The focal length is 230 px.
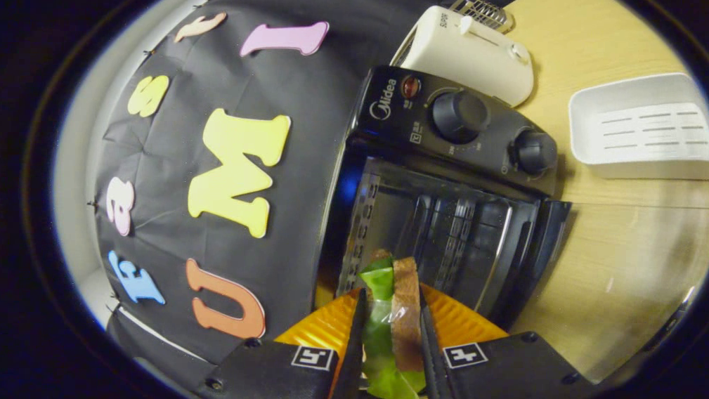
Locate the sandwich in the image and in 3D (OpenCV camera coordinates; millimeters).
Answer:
(396, 320), at (20, 73, 101)

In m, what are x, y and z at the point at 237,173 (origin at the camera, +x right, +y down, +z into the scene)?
(-0.335, -0.084, 0.578)

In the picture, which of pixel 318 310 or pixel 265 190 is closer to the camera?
pixel 318 310

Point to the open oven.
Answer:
(442, 208)

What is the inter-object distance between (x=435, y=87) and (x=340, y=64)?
1.788 feet

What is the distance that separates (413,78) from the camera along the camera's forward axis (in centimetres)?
11.4

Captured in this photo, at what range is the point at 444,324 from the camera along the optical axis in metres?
0.083

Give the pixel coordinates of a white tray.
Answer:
(645, 127)

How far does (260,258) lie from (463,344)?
0.622m

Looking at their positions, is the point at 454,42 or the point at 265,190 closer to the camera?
the point at 454,42

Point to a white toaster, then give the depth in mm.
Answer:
[466, 53], 167 mm

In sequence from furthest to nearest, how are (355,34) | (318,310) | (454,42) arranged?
(355,34) > (454,42) > (318,310)

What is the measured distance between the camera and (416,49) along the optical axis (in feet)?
0.641

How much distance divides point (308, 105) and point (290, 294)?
60.1 cm

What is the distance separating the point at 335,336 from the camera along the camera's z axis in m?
0.082

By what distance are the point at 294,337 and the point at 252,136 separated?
611 mm

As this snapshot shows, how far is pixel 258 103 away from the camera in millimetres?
546

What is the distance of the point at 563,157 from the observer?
0.521ft

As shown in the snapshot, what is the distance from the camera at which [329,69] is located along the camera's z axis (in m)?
0.527

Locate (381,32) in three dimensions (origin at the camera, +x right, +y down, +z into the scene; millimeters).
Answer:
(63, -585, 506)

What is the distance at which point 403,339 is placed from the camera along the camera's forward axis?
91 mm
